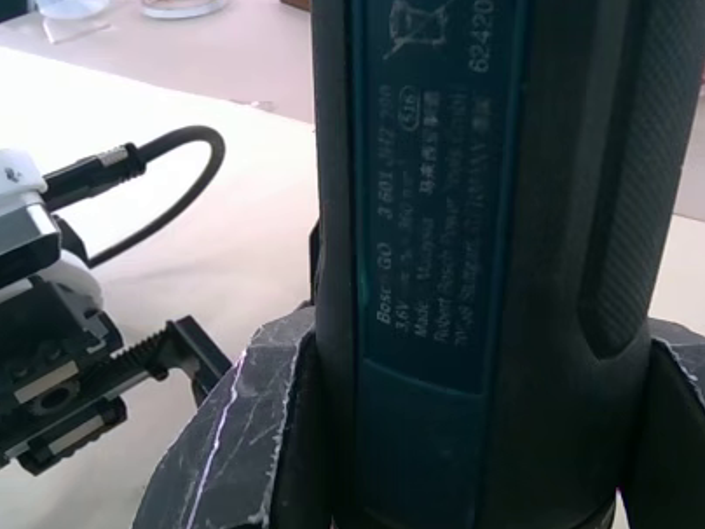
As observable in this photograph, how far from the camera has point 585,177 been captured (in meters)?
0.057

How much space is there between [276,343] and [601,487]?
0.132 feet

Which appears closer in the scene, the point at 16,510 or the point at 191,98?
the point at 16,510

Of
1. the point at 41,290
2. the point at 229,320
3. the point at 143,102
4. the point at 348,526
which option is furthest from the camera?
the point at 143,102

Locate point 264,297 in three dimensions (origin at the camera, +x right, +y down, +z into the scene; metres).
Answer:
(-0.041, 0.016, 0.328)

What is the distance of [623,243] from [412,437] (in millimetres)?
29

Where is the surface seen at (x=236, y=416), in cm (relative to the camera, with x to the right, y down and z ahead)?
(-1.1, 1.5, 6.9)

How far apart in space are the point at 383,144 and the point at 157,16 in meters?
0.699

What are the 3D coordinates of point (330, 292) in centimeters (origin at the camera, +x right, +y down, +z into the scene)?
(-0.2, 0.3, 7.0)

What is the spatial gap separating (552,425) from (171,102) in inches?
19.70

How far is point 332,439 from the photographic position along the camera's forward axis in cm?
8.0

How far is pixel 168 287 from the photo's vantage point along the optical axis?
0.338m

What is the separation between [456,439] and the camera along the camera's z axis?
0.068 meters

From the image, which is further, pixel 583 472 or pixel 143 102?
pixel 143 102

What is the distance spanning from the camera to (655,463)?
2.90 inches

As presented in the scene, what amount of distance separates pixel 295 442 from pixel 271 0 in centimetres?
71.6

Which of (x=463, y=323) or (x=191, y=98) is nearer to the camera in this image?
(x=463, y=323)

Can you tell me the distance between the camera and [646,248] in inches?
2.41

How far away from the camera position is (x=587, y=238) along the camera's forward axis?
0.193 ft

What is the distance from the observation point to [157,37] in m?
0.646

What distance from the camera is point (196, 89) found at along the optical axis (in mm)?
539

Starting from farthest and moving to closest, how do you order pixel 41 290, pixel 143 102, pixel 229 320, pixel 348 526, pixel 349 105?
pixel 143 102 > pixel 229 320 > pixel 41 290 > pixel 348 526 > pixel 349 105
